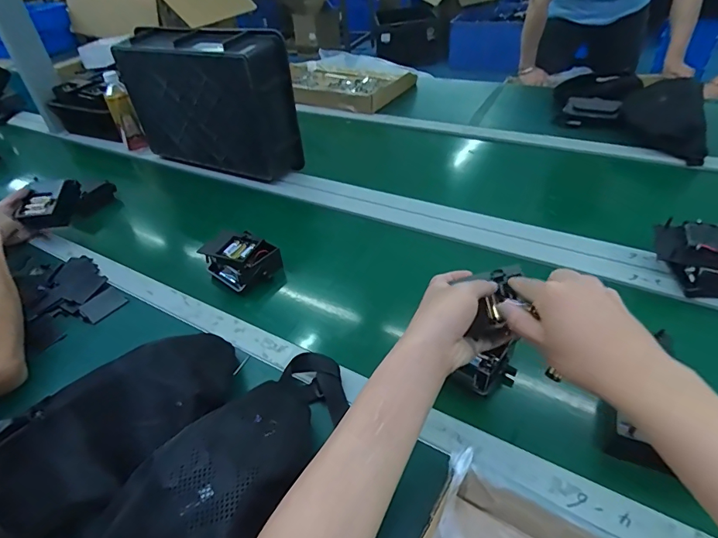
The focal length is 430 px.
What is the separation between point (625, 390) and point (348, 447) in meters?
0.214

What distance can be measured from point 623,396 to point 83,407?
0.493 m

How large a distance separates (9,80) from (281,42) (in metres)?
1.370

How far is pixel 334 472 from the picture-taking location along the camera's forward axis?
35.1 centimetres

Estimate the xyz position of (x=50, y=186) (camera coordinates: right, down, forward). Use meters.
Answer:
(-0.573, -0.152, 0.755)

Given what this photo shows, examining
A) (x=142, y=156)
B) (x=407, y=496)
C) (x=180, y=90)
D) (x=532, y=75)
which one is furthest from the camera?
(x=532, y=75)

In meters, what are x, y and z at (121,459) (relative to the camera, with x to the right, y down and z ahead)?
(-0.236, 0.189, 0.407)

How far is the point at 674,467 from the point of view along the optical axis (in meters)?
0.315

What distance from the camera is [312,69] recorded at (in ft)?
4.877

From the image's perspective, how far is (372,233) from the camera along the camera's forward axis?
49.92 inches

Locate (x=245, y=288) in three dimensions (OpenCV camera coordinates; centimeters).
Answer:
(-17.8, 3.0, 65.1)

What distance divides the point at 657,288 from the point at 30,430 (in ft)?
2.536

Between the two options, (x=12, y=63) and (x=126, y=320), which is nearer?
(x=126, y=320)

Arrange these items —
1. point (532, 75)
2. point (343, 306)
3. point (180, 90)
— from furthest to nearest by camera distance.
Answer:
1. point (532, 75)
2. point (343, 306)
3. point (180, 90)

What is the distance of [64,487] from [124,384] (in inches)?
4.16

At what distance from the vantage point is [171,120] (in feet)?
3.146

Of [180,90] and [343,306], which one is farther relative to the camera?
[343,306]

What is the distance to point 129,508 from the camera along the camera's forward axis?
0.340m

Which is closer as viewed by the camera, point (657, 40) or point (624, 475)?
point (624, 475)

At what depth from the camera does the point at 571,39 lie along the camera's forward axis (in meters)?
1.742

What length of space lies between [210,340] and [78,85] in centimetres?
104.3

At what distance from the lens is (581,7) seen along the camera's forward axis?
5.337ft

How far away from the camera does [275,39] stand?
2.531ft
